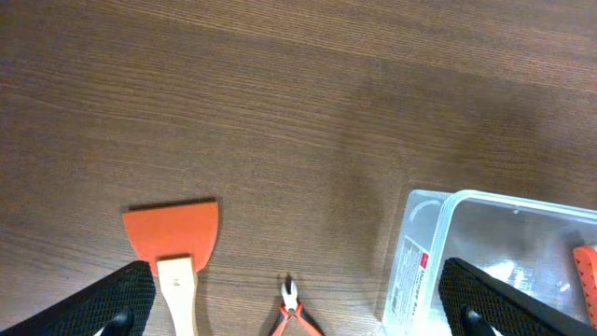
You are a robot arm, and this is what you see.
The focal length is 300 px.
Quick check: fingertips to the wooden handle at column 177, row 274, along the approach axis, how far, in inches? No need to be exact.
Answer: Around 6in.
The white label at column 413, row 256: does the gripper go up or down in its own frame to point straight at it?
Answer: Down.
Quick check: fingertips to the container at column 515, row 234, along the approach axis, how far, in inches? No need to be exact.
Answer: Around 8in.
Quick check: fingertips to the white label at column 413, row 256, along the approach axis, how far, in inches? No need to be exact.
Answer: Around 6in.
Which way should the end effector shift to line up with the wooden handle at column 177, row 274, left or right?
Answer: Left.
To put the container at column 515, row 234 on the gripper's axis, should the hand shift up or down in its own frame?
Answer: Down.
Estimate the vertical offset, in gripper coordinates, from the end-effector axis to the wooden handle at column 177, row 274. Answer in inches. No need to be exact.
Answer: 6in down.
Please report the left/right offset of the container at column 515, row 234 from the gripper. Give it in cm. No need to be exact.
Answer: 25cm right.
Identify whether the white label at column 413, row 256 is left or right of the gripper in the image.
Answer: Right.
